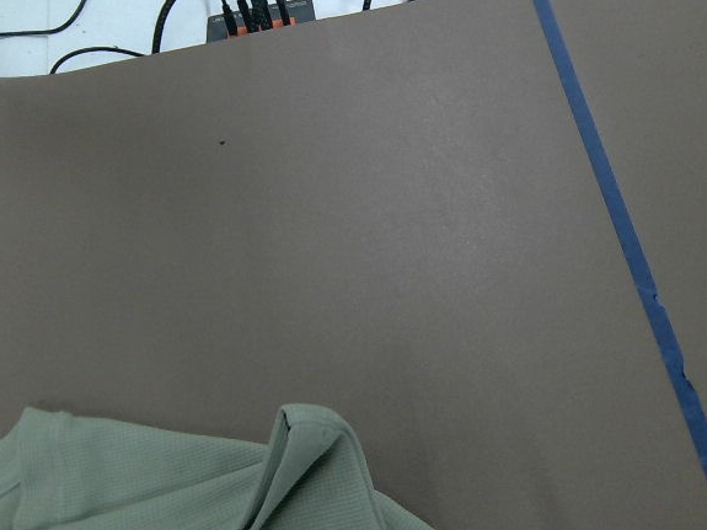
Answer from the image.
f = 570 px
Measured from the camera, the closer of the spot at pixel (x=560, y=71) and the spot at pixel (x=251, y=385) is the spot at pixel (x=251, y=385).
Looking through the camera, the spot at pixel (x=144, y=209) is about 13 inches away.
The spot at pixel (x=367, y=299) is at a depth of 12 inches.
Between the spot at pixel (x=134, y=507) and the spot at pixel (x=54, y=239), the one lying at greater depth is the spot at pixel (x=54, y=239).
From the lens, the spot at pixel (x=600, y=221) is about 12 inches away.
